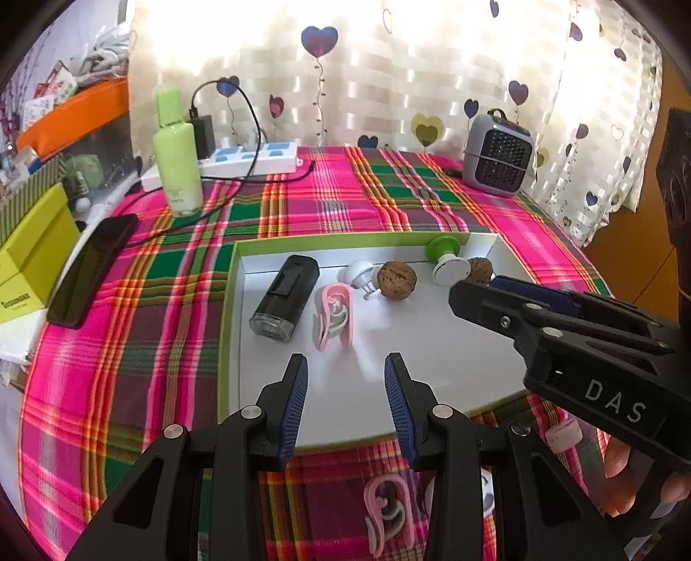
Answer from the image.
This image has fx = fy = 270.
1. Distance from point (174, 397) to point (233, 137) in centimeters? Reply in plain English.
About 49.2 cm.
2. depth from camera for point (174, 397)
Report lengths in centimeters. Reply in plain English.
It's roughly 13.8 cm from the lens.
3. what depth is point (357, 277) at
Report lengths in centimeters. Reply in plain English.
The camera is 19.3 cm from point (357, 277).
